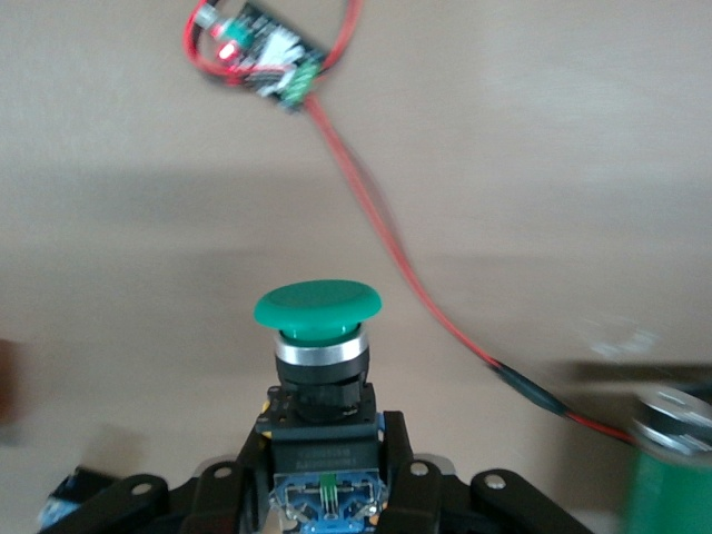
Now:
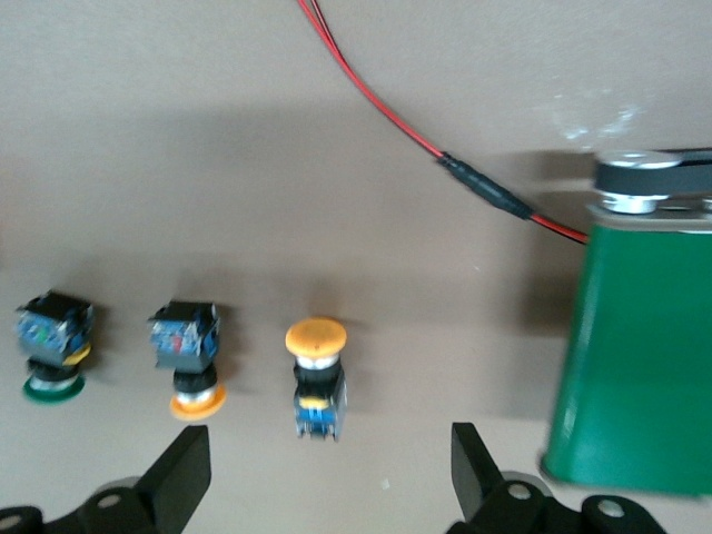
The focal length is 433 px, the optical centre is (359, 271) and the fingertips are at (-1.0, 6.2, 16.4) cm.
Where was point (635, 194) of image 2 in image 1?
[683, 437]
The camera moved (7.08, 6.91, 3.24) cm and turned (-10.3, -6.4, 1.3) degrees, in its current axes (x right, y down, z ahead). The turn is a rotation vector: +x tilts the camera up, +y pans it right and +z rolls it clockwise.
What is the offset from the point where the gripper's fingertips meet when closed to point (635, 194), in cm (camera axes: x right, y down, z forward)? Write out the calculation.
Same point in image 1: (683, 437)
Lens distortion: small
With the camera's turn undone = (683, 437) rotated by (10.3, 6.4, -1.3) degrees = (749, 356)
Disparity in y = 356 - 194 = 162 px
Pixels from centre = 356 - 271 = 85 px
Depth = (focal length · move down - pixels from centre · move ahead) / disparity = (433 · 6.91 - 85 · 3.24) / 162 = (2992.03 - 275.4) / 162 = 2716.63 / 162 = 16.8 cm
Right of the camera ≈ 10.9 cm
Down from the camera ≈ -3.1 cm
From the fingertips = (right, down, depth) - fingertips = (10.9, -3.1, 16.8) - (-1.0, 6.2, 16.4) = (11.9, -9.3, 0.4) cm
If I closed now, would that point be between the fingertips? no
